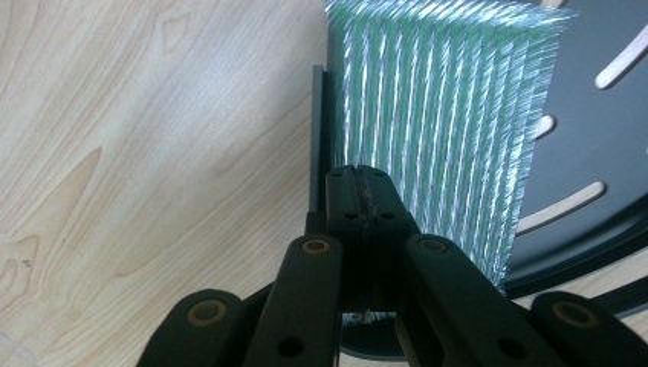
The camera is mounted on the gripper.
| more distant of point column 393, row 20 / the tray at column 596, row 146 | The tray at column 596, row 146 |
